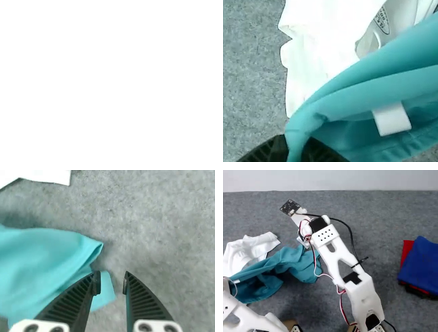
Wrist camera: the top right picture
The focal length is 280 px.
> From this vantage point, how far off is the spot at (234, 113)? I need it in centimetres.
It's about 28.5 cm away.
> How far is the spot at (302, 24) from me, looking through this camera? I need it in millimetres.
Maybe 229 mm.
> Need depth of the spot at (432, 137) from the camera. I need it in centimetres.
I'd estimate 19.9 cm.
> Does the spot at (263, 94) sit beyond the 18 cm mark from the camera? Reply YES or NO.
YES
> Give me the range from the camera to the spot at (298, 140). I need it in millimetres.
Depth: 121 mm.
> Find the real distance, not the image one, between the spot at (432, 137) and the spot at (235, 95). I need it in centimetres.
The distance is about 19.0 cm.
